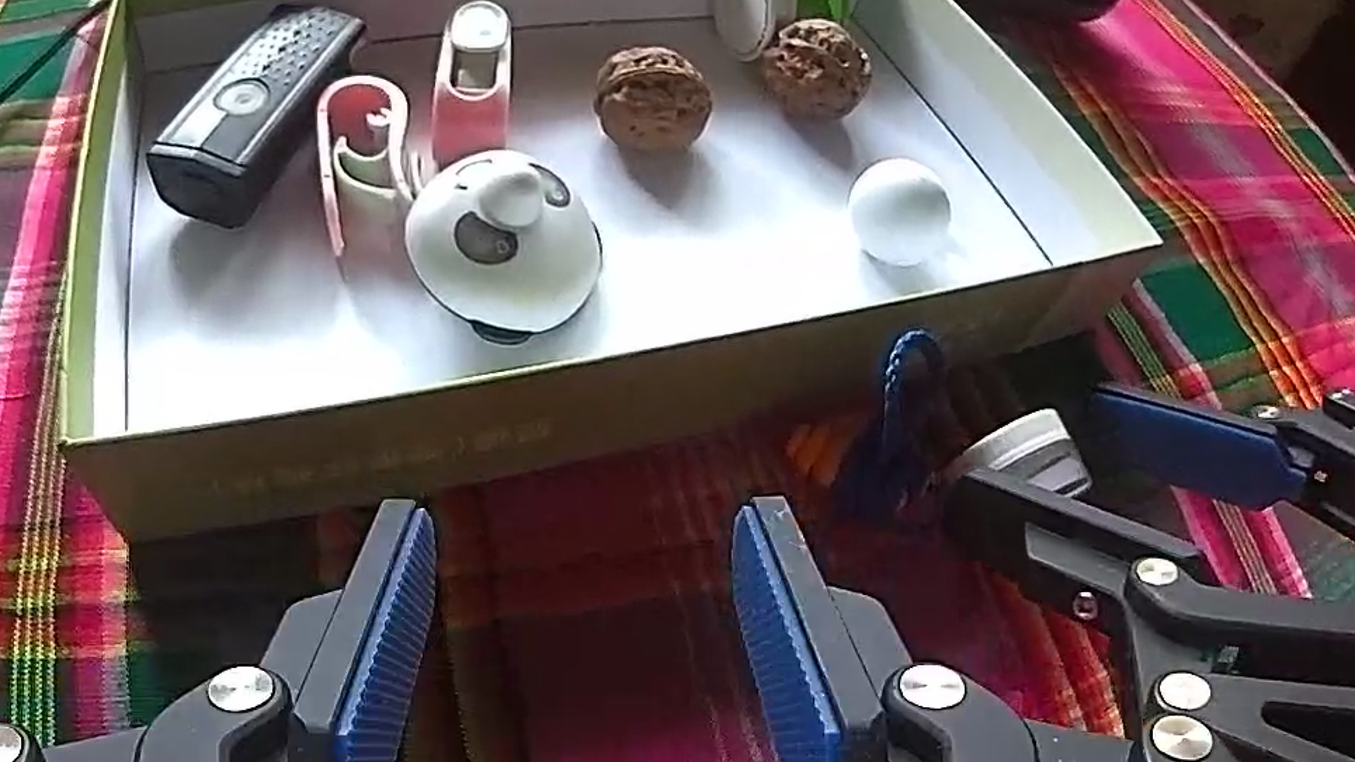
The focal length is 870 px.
> ok so the black remote at (x=233, y=136) and the walnut at (x=655, y=105), which one is further away from the camera in this shot
Reply in plain English.
Looks like the walnut.
> Do you know how wide the walnut at (x=655, y=105) is? Reply in plain English.
Maybe 1.2 inches.
> How far do you reckon the walnut at (x=655, y=105) is from the black remote at (x=233, y=136)? Reply in plain English.
Straight line: 3.9 inches.
